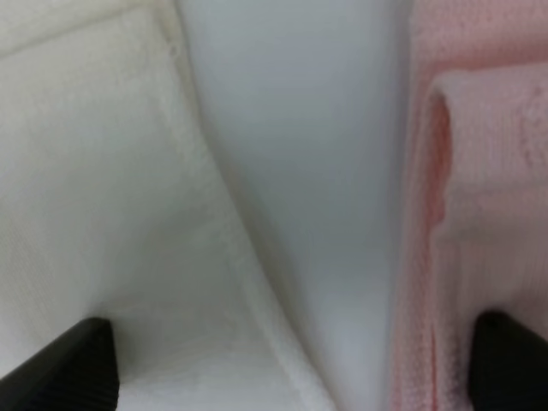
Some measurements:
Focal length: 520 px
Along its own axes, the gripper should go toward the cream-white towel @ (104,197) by 4.1 cm left and 3.4 cm up.
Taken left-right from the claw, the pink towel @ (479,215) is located 3.6 cm right.
